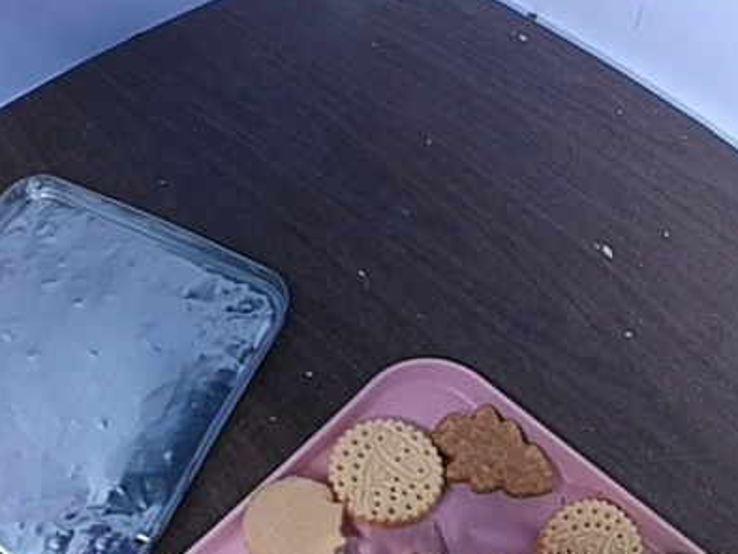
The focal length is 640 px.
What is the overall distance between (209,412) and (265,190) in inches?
5.40

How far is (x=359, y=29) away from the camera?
1.515 ft

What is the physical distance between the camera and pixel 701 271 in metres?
0.35

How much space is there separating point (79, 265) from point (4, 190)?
9.0cm

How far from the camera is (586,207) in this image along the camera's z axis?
367mm

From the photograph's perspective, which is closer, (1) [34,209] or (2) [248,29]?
(1) [34,209]

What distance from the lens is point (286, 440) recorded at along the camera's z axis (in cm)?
27.1

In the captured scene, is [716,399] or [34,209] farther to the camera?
[34,209]

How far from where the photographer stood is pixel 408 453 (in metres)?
0.26

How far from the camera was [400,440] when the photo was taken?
0.26 meters

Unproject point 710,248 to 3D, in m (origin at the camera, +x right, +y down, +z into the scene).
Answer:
(0.212, -0.017, 0.357)

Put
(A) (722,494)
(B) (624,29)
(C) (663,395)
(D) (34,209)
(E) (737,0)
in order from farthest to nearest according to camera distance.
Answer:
(B) (624,29) → (E) (737,0) → (D) (34,209) → (C) (663,395) → (A) (722,494)

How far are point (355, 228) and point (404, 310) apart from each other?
58mm

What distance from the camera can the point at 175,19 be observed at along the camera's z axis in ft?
1.50

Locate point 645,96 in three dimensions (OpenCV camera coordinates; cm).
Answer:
(21.1, -13.8, 44.3)

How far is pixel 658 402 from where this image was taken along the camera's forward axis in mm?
293

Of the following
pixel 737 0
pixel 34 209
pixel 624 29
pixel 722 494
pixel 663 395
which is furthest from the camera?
pixel 624 29

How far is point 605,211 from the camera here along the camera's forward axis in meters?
0.37

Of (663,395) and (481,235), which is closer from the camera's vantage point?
(663,395)

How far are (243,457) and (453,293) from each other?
13.3 centimetres

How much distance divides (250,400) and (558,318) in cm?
16.0

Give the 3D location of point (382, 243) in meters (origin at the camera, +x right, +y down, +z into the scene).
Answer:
(0.007, -0.018, 0.339)

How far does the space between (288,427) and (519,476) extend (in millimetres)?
102
